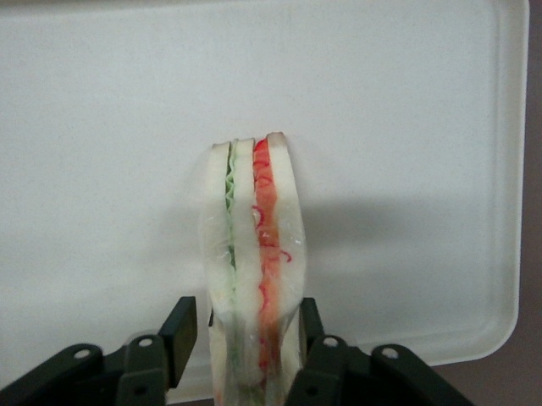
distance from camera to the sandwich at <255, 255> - 16 cm.
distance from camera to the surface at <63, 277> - 22 cm.
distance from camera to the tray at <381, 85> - 21 cm.
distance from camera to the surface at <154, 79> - 20 cm.
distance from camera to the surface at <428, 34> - 21 cm.
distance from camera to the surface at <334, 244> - 23 cm.
